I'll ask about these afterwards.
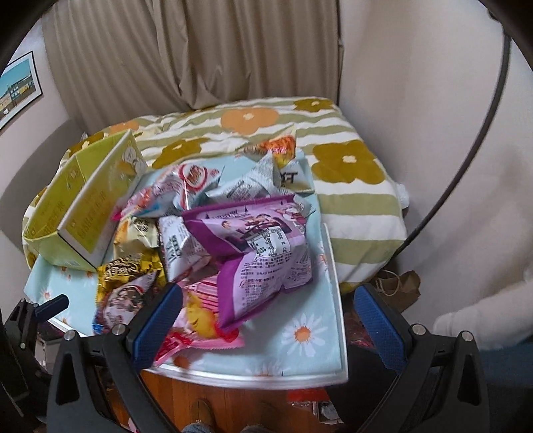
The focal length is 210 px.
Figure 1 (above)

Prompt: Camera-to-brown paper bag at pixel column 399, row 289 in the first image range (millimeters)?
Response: 583 millimetres

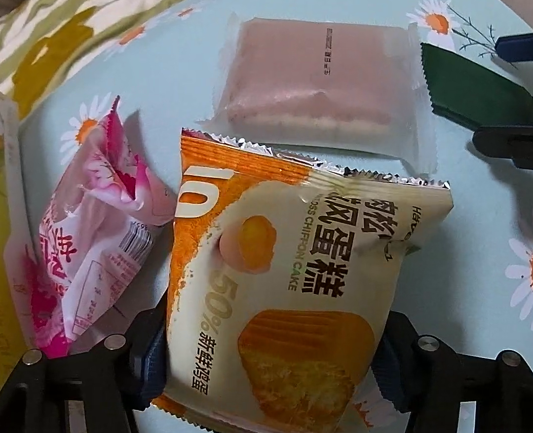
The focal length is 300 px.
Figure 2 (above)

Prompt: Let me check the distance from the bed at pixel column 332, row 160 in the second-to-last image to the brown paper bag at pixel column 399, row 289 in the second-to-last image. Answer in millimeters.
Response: 516 millimetres

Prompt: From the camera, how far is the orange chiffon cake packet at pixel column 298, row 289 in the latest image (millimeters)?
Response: 78 millimetres

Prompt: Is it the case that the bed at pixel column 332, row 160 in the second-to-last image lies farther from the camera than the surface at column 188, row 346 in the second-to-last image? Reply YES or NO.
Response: YES

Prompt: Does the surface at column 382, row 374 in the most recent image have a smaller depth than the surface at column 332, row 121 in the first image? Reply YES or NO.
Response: YES

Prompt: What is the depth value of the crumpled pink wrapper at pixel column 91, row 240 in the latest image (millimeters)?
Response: 96 millimetres

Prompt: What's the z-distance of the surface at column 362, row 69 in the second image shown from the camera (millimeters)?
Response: 111 millimetres

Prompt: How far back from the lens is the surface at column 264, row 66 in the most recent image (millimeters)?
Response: 121 millimetres

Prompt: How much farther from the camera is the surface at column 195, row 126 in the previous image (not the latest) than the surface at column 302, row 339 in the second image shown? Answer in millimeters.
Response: 853 millimetres

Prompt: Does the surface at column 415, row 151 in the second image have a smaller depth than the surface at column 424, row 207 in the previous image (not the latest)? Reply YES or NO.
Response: YES

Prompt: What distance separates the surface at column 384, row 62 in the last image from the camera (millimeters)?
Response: 113 millimetres

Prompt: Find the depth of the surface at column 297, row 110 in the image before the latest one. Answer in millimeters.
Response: 936 millimetres

